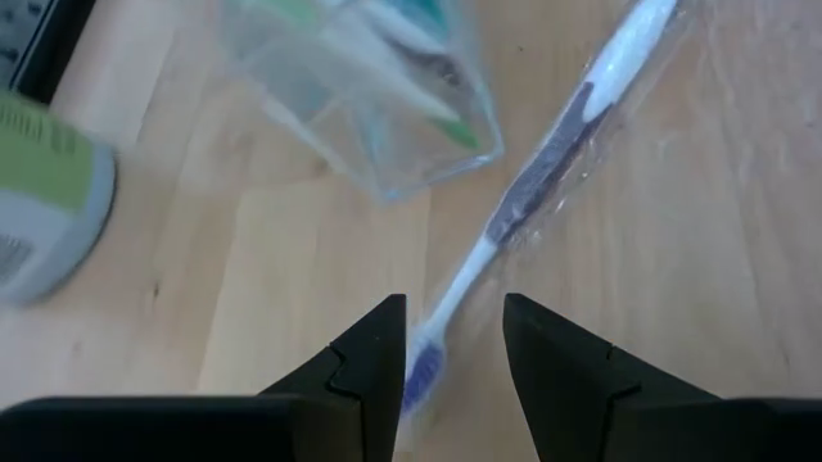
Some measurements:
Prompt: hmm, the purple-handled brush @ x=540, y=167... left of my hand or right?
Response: right

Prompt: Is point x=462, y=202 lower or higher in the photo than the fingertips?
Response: higher

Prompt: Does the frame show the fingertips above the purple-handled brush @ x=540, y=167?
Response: no

